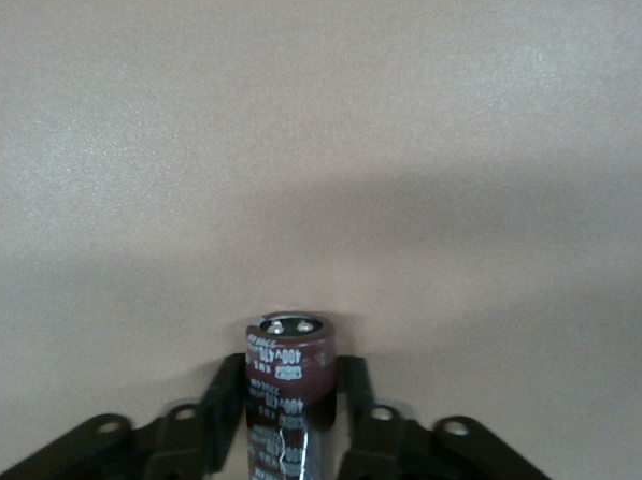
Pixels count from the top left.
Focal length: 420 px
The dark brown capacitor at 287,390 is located 1.4 in from the end effector's fingertips.
